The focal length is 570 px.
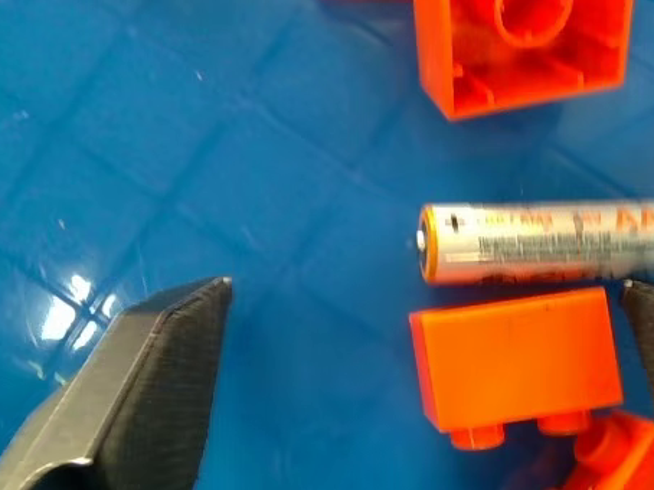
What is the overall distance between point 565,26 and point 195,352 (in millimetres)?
88

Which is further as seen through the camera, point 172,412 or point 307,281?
point 307,281

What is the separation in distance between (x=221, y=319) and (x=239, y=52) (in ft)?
0.189

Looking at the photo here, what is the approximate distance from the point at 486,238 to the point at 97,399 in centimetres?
6.9

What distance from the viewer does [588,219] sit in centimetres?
10.4

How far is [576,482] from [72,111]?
0.402ft

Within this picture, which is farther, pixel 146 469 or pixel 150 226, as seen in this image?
pixel 150 226

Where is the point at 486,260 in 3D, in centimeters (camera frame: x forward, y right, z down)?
(10.3, 2.9, 0.3)

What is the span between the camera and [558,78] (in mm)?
103

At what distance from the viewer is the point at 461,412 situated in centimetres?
9.7

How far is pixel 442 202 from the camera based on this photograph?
11.6 cm

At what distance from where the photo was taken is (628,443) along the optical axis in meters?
0.098

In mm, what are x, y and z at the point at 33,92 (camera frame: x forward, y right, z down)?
(118, -60, -31)

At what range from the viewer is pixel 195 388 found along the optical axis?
0.274 ft

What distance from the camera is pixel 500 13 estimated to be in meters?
0.096

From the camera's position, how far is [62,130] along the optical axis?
0.385 feet

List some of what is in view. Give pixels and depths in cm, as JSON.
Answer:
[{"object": "single silver battery", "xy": [559, 241], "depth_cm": 10.3}, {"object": "orange brick", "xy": [516, 359], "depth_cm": 9.8}]

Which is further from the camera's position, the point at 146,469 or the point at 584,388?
the point at 584,388
